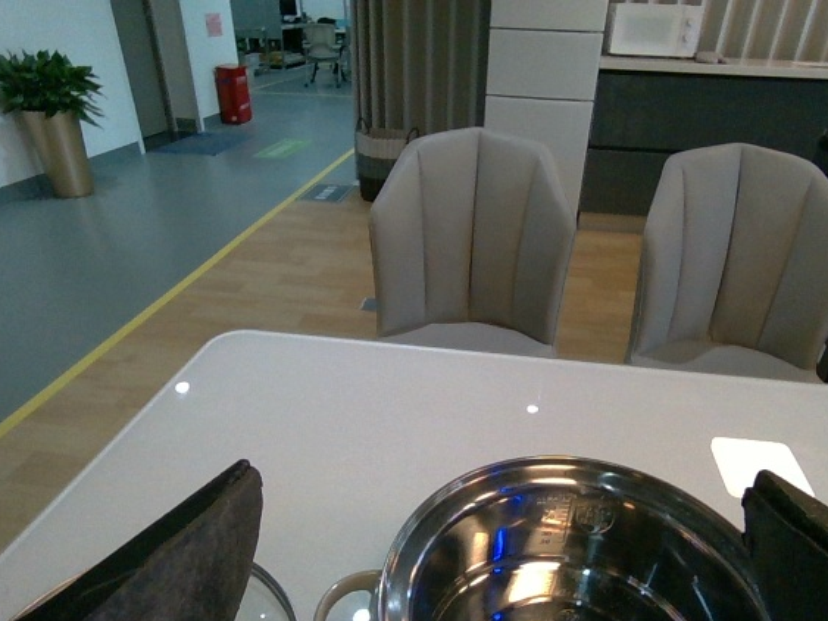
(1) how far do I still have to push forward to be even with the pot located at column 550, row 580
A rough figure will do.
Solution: Roughly 21 centimeters
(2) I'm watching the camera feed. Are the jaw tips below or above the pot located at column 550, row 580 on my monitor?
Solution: Above
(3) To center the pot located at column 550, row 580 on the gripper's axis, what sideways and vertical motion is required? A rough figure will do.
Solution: 7 centimeters to the right; 28 centimeters down
